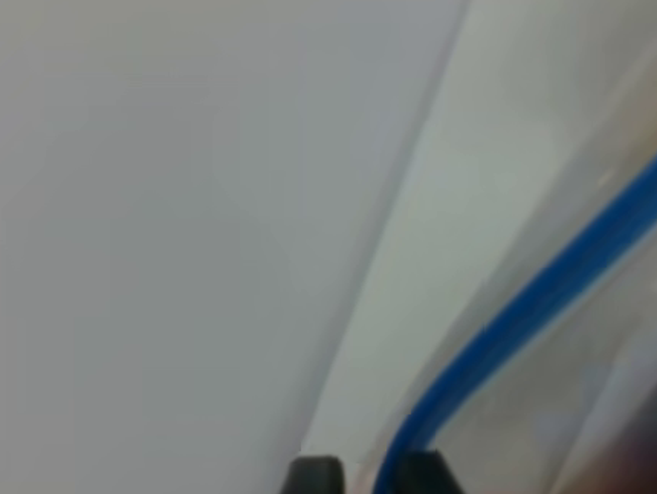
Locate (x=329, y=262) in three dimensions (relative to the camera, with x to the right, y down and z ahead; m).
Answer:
(0.000, 0.008, 0.467)

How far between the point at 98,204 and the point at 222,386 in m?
0.10

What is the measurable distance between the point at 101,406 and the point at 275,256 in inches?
4.28

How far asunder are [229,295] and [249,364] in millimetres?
36

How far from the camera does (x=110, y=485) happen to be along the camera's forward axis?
442 mm

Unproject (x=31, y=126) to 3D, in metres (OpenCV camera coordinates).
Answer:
(-0.129, -0.052, 0.410)

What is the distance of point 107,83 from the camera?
423mm

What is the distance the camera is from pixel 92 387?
16.83 inches

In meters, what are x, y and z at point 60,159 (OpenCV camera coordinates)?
(-0.118, -0.038, 0.415)

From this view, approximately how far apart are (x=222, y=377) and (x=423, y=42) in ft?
0.64

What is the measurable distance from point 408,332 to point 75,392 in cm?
16.2

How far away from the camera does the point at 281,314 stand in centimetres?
46.1

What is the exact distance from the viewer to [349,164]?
0.47 meters

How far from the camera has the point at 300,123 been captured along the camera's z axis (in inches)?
17.94

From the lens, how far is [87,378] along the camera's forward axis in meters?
0.43

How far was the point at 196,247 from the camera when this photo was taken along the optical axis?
0.44m

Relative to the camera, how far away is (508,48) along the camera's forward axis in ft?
1.51

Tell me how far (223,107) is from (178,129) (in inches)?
0.94
